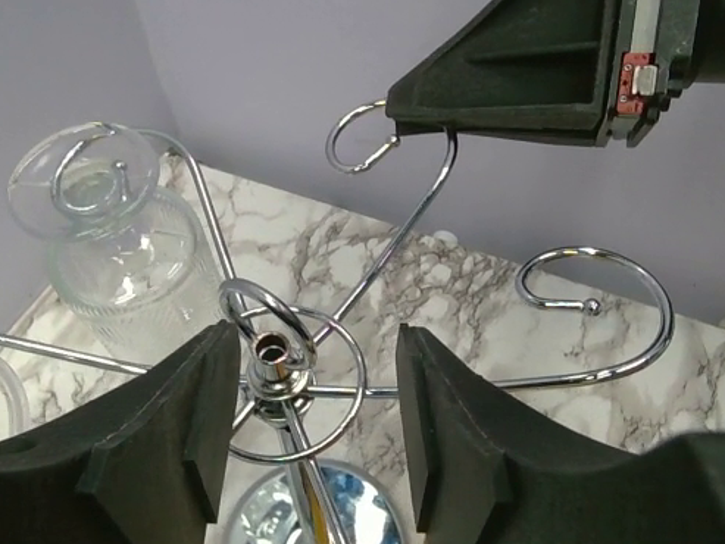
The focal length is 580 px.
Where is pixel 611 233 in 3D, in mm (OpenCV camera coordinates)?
(248, -39, 582)

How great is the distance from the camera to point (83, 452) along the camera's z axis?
2.61 inches

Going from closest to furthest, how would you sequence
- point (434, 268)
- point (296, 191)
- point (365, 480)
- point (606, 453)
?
point (606, 453), point (365, 480), point (434, 268), point (296, 191)

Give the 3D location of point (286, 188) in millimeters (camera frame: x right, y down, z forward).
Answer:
(-98, -106, 735)

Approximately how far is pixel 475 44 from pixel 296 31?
37.4 centimetres

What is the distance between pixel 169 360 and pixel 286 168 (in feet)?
2.012

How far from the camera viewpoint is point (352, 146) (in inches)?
24.95

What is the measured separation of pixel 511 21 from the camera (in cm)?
21.4

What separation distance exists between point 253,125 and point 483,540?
2.147 ft

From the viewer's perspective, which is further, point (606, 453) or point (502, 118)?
point (502, 118)

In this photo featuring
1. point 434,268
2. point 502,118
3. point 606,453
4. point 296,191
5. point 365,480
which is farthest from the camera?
point 296,191

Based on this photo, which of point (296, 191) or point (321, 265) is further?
point (296, 191)

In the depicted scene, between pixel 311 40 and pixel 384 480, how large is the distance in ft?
1.335

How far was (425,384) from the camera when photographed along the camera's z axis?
0.355 feet

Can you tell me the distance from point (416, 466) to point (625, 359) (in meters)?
0.498

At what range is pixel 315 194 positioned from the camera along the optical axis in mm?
720

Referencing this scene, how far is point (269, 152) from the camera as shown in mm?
693

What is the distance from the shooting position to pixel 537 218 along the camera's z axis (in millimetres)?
605

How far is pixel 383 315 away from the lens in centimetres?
57.8

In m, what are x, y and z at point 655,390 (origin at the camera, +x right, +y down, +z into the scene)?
(0.268, 0.108, 0.534)

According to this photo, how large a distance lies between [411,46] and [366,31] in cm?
4.3

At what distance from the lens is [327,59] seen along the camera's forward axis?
0.557 m

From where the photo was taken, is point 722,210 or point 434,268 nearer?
point 722,210
